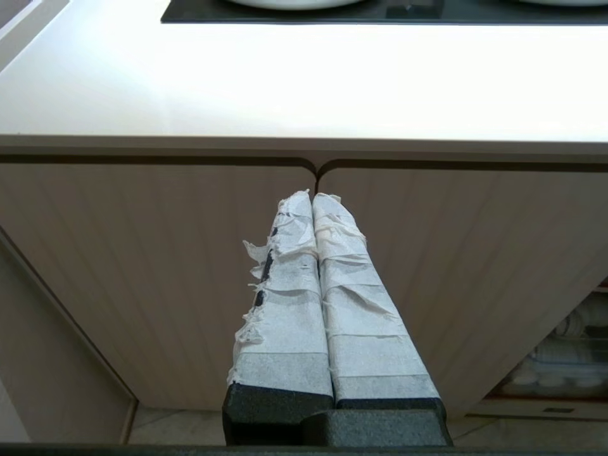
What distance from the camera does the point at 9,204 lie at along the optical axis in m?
0.491

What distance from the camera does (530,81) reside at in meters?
0.507

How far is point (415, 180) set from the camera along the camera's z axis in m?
0.456

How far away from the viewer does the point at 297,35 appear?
58.4cm

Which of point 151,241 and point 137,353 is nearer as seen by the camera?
point 151,241

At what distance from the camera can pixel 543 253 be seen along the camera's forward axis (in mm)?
552

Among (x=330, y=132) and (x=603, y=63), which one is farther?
(x=603, y=63)

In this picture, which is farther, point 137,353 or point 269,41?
point 137,353

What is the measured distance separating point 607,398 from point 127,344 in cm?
116.6

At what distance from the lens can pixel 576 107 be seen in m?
0.469

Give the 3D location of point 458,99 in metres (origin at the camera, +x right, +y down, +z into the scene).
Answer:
(0.172, -0.144, 0.475)

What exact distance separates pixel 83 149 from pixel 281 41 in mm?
301

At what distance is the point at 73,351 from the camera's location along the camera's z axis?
818 millimetres

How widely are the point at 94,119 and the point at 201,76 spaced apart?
139mm

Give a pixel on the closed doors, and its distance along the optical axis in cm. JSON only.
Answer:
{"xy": [156, 266], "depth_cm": 58.5}

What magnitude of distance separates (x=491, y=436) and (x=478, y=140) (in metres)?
0.938

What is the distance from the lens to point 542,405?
107.6cm

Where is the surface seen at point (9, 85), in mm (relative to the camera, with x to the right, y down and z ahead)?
(-360, -174, 479)
